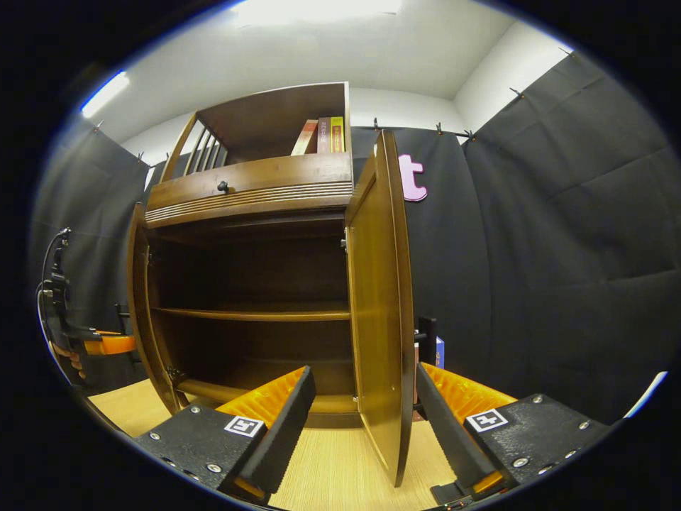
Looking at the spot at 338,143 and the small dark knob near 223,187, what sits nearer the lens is the small dark knob near 223,187.
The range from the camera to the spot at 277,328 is 82.5 cm.
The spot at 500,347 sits 71.2 cm from the camera.
